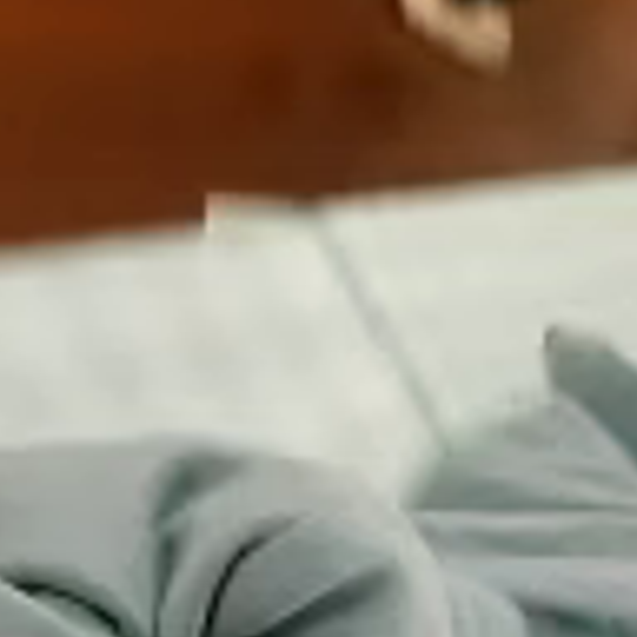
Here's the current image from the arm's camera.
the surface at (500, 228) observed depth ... 46.5 inches
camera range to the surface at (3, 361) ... 31.1 inches
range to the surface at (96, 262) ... 34.5 inches
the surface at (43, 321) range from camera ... 32.5 inches
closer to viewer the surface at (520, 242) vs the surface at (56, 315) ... The surface at (56, 315)
